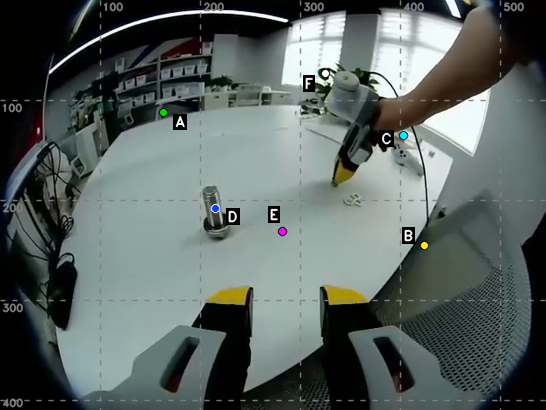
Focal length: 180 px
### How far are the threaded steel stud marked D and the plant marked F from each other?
Just about 39.1 inches.

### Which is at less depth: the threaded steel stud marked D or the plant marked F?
The threaded steel stud is closest.

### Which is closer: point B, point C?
Point B is closest.

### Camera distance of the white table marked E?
I'd say 9.8 inches.

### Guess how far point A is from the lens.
144.2 inches.

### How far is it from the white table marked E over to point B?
Roughly 10.1 inches in a straight line.

